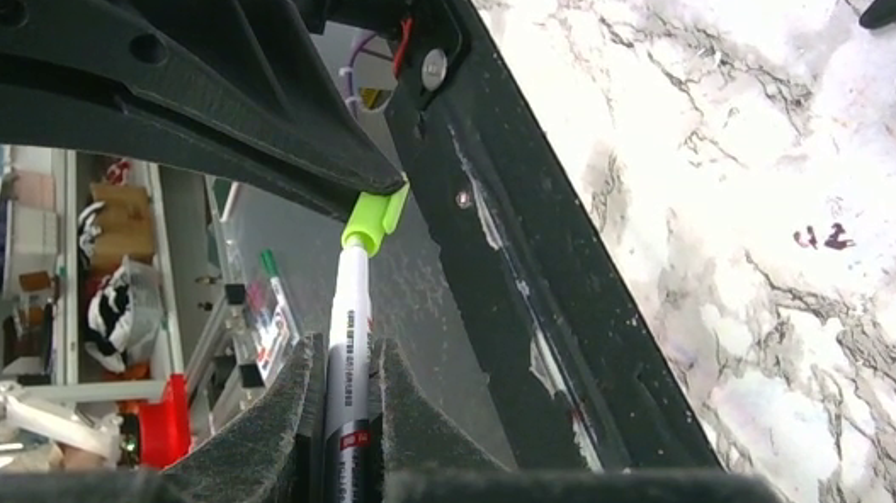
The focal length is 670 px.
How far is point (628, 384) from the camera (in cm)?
33.2
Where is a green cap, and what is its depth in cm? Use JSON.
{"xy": [374, 214], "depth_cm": 19.8}
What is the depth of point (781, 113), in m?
0.267
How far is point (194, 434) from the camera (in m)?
1.007
